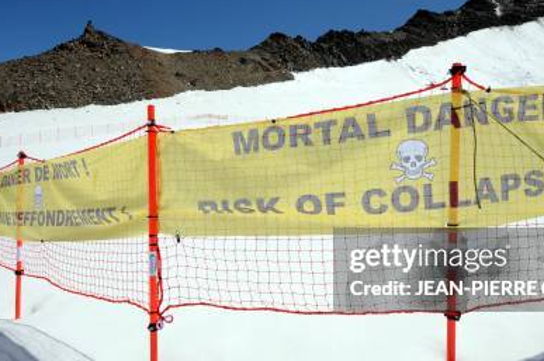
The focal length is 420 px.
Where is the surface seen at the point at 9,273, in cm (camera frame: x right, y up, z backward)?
(-408, -144, -641)

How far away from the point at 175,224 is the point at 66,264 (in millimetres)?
4540

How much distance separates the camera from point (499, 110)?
303 cm

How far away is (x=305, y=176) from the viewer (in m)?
3.02

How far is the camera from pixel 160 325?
10.0 feet

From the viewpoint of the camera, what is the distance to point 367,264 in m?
4.58

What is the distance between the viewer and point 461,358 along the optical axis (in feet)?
10.5

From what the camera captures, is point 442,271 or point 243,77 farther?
point 243,77

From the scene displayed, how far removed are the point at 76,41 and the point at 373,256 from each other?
2248 inches

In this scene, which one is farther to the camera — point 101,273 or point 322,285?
point 101,273

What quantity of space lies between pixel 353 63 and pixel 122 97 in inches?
1266

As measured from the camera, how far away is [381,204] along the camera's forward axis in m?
2.91

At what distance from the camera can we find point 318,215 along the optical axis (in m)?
3.00

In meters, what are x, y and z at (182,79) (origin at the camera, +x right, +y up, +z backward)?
(-10.83, 12.19, -50.14)

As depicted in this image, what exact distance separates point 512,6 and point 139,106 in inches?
2305

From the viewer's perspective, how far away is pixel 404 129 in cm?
291

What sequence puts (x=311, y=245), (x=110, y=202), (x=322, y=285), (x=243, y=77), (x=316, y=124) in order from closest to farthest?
(x=316, y=124)
(x=110, y=202)
(x=322, y=285)
(x=311, y=245)
(x=243, y=77)

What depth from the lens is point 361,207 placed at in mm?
2933

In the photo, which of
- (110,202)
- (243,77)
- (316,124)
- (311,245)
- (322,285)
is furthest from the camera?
(243,77)

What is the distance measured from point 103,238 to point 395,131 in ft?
8.81

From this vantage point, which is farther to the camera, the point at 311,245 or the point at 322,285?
the point at 311,245

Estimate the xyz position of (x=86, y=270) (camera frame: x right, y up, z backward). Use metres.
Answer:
(-2.85, -1.38, -6.39)

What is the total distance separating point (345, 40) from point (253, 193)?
64411 mm
